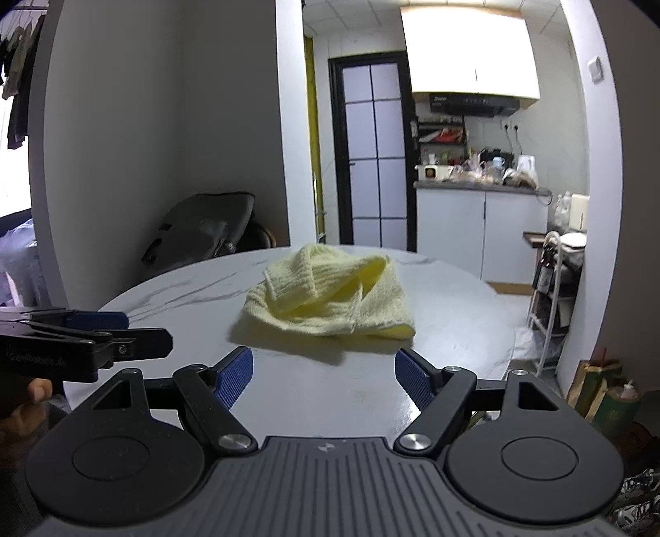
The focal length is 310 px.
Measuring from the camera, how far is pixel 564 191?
192.4 cm

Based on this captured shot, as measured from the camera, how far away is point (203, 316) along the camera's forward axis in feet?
1.15

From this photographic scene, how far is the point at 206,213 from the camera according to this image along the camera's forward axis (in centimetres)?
94.5

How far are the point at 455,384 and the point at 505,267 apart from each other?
222.9 centimetres

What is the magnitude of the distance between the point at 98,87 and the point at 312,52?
229.4 cm

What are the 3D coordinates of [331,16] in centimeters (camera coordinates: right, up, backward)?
(3.8, 217.0, -182.5)

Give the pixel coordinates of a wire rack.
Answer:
(552,297)

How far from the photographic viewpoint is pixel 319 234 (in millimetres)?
2786

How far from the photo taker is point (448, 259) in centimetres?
206.6

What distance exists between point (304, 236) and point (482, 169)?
1575 mm

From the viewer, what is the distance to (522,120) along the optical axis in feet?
6.23

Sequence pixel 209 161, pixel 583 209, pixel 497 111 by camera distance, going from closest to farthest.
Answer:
pixel 209 161 → pixel 583 209 → pixel 497 111

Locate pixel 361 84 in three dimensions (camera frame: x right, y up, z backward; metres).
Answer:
(0.311, 1.730, -2.305)

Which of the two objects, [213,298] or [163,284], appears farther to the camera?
[163,284]

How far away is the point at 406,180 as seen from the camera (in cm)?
248.2

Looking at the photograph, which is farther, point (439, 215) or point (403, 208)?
point (403, 208)

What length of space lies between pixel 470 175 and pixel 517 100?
72.4 cm

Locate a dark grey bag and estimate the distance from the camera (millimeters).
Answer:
[202, 235], 891 millimeters

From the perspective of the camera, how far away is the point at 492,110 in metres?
1.81
